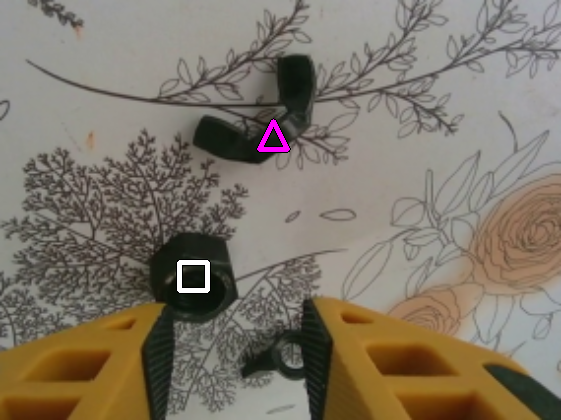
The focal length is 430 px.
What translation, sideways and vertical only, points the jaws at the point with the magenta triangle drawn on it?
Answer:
0.6 cm to the right, 4.2 cm up
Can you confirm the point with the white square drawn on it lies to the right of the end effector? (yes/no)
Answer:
no
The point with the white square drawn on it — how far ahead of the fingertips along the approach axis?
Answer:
roughly 0.8 cm
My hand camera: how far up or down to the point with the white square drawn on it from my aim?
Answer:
0.5 cm up
